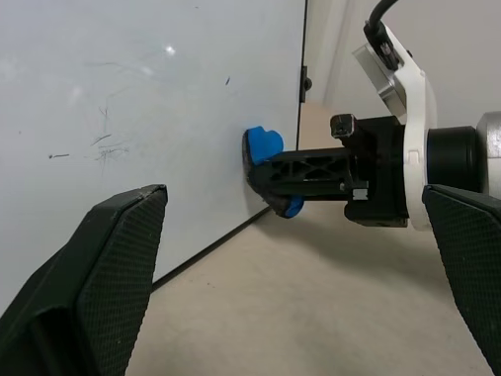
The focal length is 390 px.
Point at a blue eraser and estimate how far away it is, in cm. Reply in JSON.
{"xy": [266, 143], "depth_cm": 25.4}
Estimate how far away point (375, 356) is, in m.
0.188
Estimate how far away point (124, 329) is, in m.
0.074
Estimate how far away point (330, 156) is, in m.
0.219
